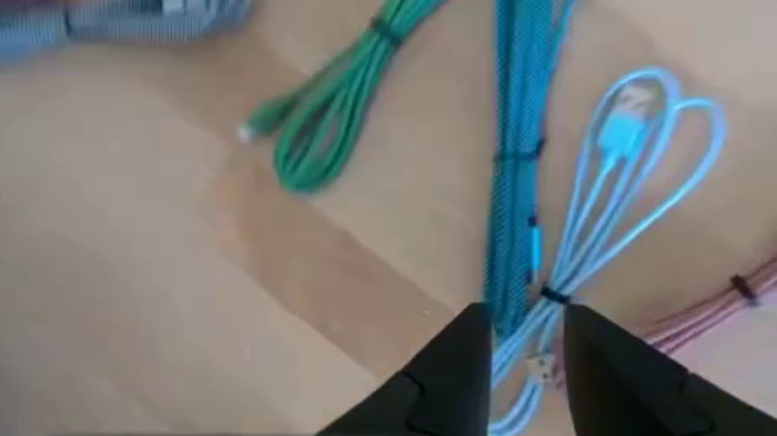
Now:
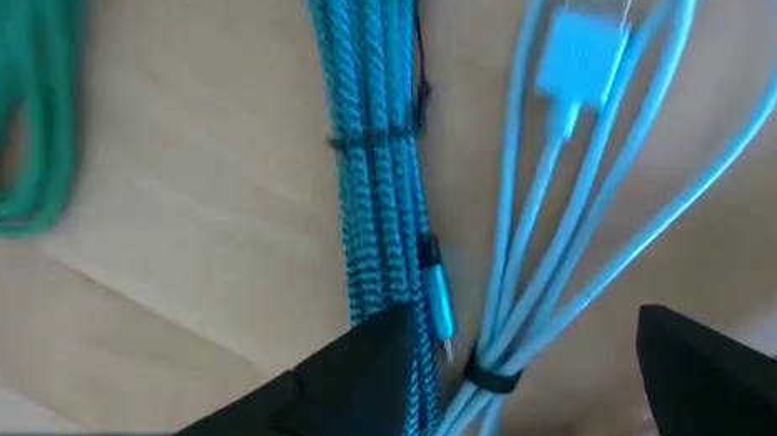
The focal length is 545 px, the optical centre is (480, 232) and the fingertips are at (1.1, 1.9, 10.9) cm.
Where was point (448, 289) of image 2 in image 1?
[540, 241]
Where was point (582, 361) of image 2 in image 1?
[615, 282]
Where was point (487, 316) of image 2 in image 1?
[557, 261]
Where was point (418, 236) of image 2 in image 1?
[529, 211]
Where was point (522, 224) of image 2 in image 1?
[582, 213]
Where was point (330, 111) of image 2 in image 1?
[497, 141]
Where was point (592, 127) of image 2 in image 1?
[623, 166]
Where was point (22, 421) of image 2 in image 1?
[266, 312]
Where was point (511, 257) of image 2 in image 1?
[574, 229]
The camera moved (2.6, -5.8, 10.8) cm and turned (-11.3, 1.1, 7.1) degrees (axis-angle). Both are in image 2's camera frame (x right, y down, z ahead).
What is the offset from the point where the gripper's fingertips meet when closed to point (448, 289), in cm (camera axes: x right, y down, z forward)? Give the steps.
In image 1: (540, 241)
Lens distortion: small
Corrected for the turn = (540, 241) rotated by (11.3, -1.1, -7.1) degrees = (524, 126)
Parallax in y = 126 - 289 = -163 px
Pixels from centre = 126 - 232 = -106 px
Depth = (focal length * move down - pixels from centre * move ahead) / parallax = (545 * (-5.8) - (-106) * 10.8) / (-163) = (-3161 - (-1144.8)) / (-163) = -2016.2 / (-163) = 12.4 cm
Right of the camera = (x - centre x) * depth / focal length = (448 - 480) * 12.4 / 545 = -0.7 cm
Down from the camera = (y - centre y) * depth / focal length = (289 - 232) * 12.4 / 545 = 1.3 cm
Offset = (right, down, depth) - fingertips = (-0.7, 1.3, 12.4) - (1.1, 1.9, 10.9) = (-1.8, -0.6, 1.5) cm
If I closed now, would that point be between the fingertips? no
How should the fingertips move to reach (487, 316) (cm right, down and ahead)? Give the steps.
In image 1: (557, 261)
Lens distortion: small
Corrected for the turn = (557, 261) rotated by (11.3, -1.1, -7.1) degrees = (543, 144)
Parallax in y = 144 - 316 = -172 px
Pixels from centre = 144 - 232 = -88 px
Depth = (focal length * move down - pixels from centre * move ahead) / parallax = (545 * (-5.8) - (-88) * 10.8) / (-172) = (-3161 - (-950.4)) / (-172) = -2210.6 / (-172) = 12.9 cm
Right of the camera = (x - centre x) * depth / focal length = (487 - 480) * 12.9 / 545 = 0.2 cm
Down from the camera = (y - centre y) * depth / focal length = (316 - 232) * 12.9 / 545 = 2.0 cm
Offset = (right, down, depth) - fingertips = (0.2, 2.0, 12.9) - (1.1, 1.9, 10.9) = (-0.9, 0.1, 2.0) cm
If I closed now, would that point be between the fingertips? no
